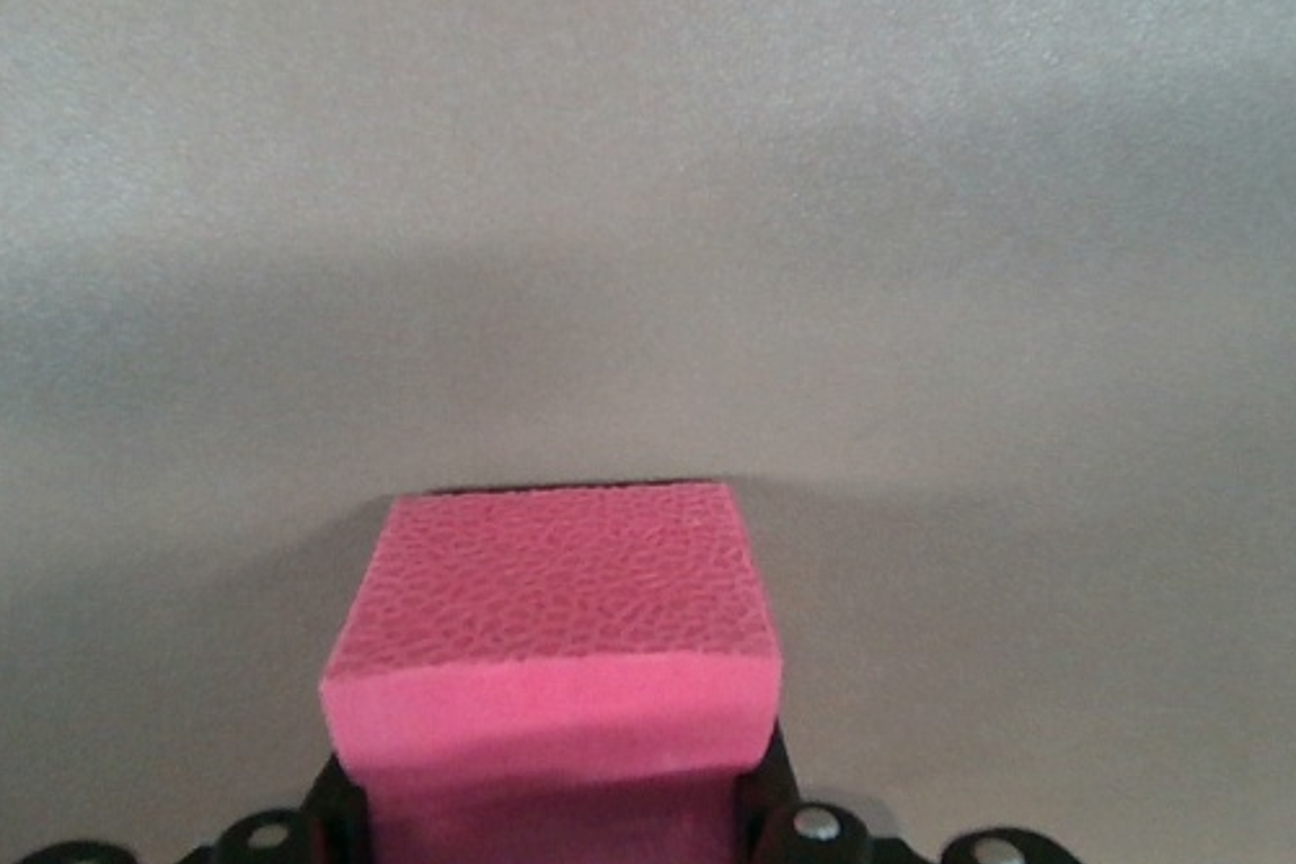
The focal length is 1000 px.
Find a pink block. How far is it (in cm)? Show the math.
Location: (557, 666)
Edge pixels: (332, 733), (769, 733)
Apparent span = 769 − 332 = 437 px
Physical span ≈ 5.4 cm
Depth = focal length × physical span / apparent span = 1000 × 5.4 / 437 = 12.4 cm
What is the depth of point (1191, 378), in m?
0.19
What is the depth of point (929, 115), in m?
0.18
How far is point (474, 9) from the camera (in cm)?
17.1
